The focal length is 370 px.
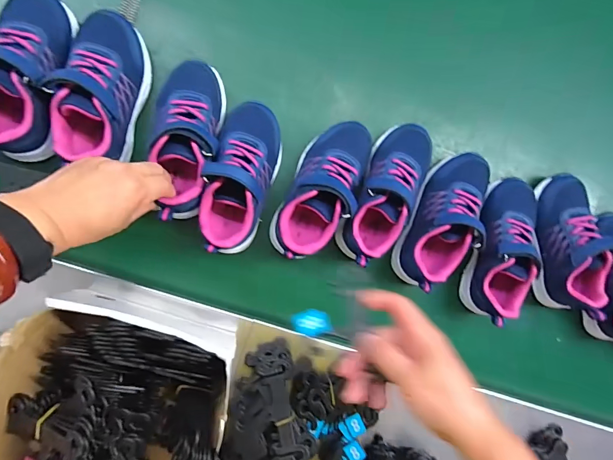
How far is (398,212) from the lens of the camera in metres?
0.399

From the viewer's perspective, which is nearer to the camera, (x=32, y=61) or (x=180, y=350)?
(x=180, y=350)

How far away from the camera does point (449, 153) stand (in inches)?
18.39

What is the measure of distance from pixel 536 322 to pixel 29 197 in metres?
0.617

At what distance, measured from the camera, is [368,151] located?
44.0 cm

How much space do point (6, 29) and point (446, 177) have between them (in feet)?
1.562

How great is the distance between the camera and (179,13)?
44.9 cm

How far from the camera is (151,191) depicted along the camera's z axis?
13.09 inches

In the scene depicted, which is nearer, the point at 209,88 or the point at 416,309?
the point at 416,309

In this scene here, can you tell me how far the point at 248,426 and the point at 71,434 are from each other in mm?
159

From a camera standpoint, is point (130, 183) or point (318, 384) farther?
point (318, 384)

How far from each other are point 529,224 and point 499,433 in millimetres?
269

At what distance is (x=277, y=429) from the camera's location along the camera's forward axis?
0.384m

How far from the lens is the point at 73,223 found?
0.290 metres

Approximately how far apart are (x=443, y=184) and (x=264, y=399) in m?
0.313

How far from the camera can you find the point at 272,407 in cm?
38.6

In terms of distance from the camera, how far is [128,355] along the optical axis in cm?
32.2

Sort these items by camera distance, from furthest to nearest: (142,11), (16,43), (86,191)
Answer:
(142,11)
(16,43)
(86,191)

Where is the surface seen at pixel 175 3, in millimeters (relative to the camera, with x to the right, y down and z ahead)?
(-157, -271, 444)

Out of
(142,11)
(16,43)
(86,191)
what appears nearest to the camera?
(86,191)

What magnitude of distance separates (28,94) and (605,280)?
66.6 centimetres

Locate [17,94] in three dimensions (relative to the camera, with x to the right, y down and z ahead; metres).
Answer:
(-0.276, -0.130, 0.356)

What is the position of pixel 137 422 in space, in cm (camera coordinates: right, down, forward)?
(-17.3, 19.7, 38.1)
